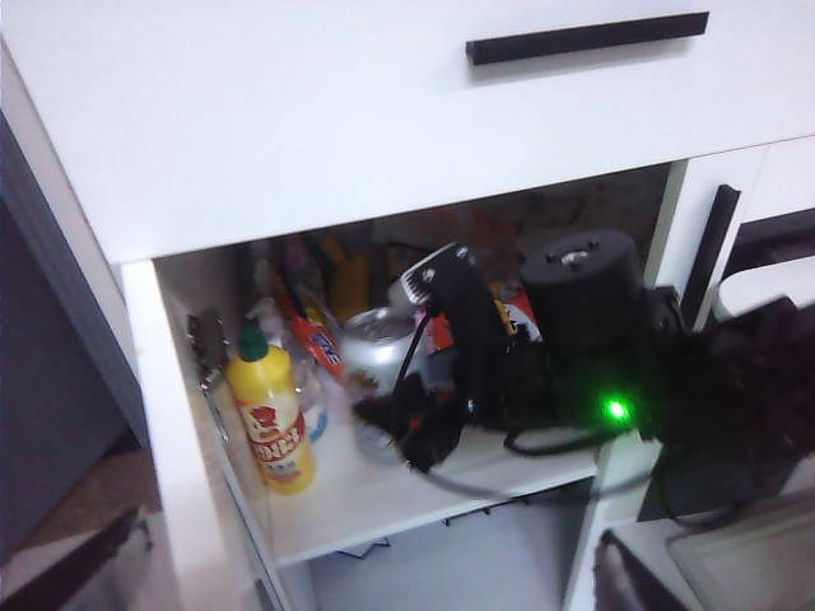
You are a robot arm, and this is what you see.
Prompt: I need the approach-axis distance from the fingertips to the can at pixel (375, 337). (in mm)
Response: Roughly 281 mm.

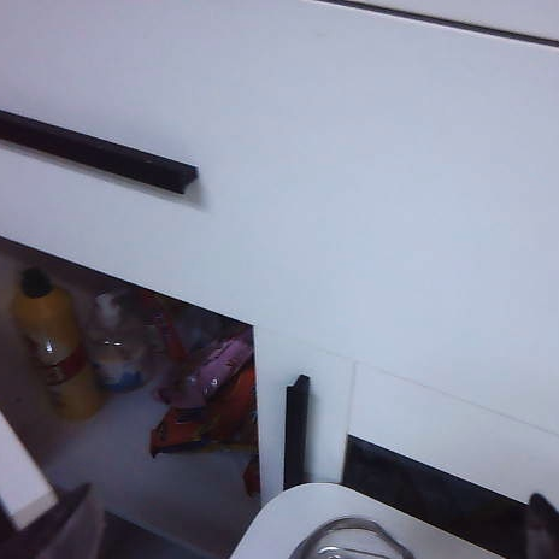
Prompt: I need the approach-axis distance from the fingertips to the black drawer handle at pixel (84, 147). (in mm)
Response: Roughly 212 mm.

